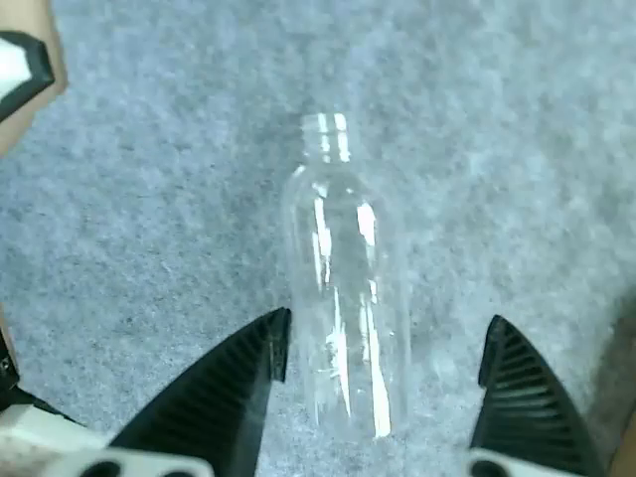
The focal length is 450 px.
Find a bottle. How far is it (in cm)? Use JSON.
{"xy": [345, 258], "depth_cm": 18.1}
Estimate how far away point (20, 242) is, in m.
0.178
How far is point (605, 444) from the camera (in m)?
0.217
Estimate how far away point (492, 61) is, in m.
0.156
